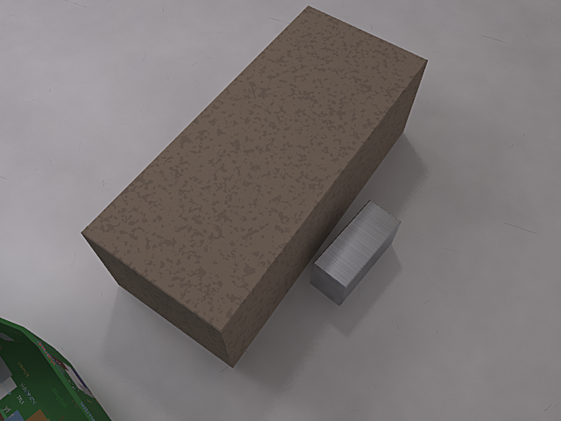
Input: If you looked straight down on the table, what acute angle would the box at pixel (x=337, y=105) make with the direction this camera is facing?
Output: Around 34°.
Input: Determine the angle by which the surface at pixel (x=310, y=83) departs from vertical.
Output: Around 90°.
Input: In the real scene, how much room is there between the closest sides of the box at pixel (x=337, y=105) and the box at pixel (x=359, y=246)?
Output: Around 0.9 centimetres.
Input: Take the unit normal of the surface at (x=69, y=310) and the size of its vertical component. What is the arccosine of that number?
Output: Around 0°.
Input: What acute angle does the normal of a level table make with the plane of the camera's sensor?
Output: Around 60°.
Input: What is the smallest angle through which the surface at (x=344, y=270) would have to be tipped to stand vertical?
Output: Around 90°.
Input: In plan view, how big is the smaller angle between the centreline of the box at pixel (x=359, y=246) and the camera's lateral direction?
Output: Around 50°.
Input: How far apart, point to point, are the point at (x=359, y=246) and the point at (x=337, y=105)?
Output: Around 10.0 centimetres.
